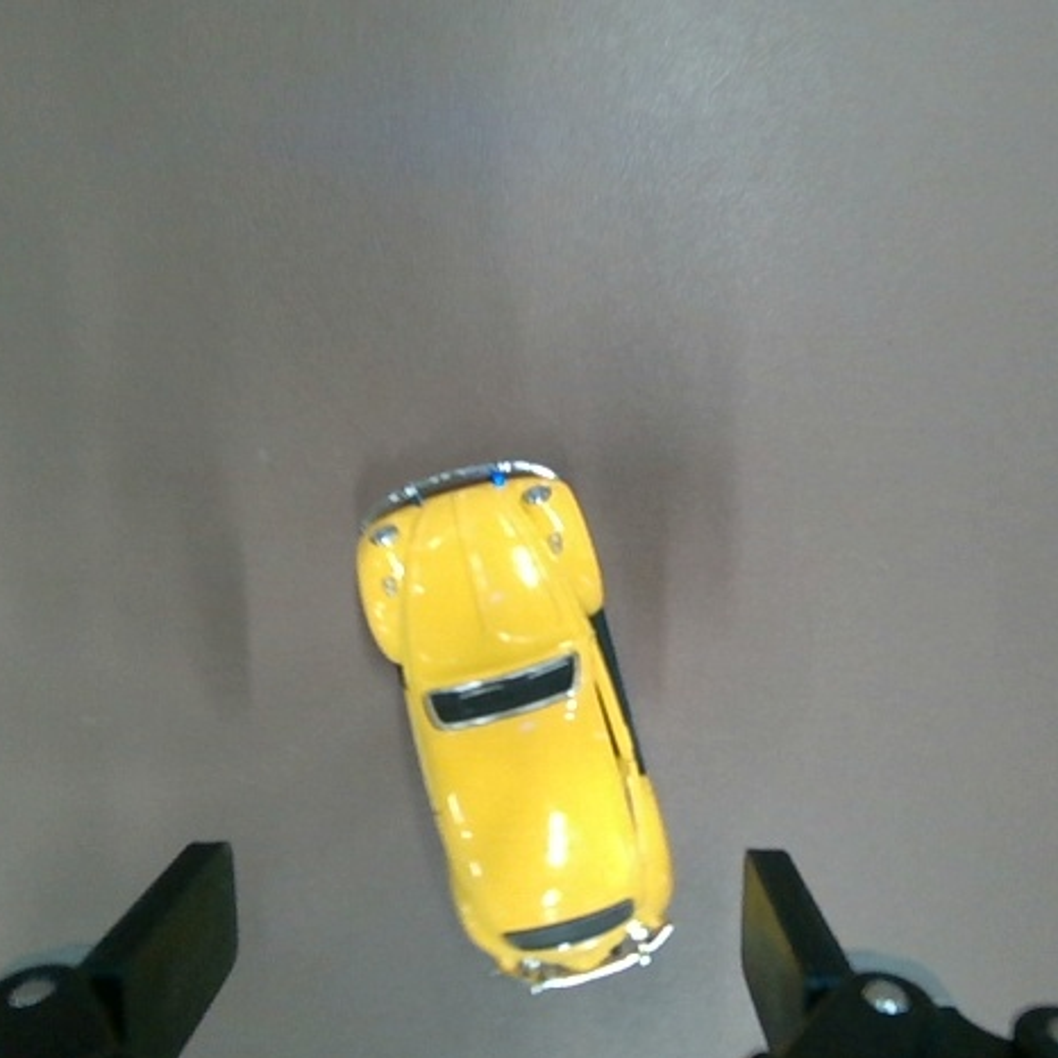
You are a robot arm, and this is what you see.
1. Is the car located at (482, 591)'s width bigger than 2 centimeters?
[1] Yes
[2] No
1
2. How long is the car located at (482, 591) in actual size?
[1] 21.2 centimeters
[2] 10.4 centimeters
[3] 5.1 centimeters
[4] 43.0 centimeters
2
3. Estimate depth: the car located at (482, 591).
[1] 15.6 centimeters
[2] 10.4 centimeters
1
